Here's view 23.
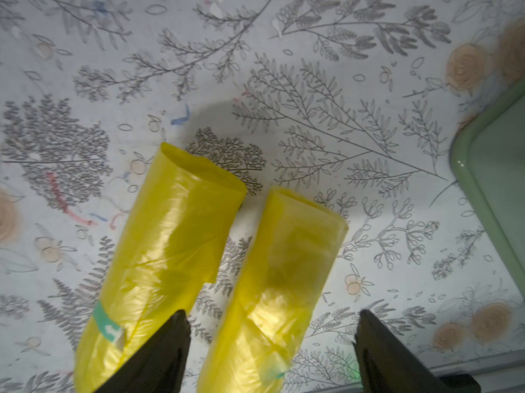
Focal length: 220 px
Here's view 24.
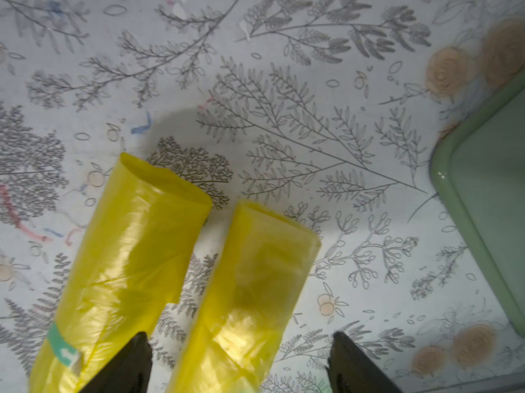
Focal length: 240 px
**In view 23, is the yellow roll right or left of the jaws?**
left

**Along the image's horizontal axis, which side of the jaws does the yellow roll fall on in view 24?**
left

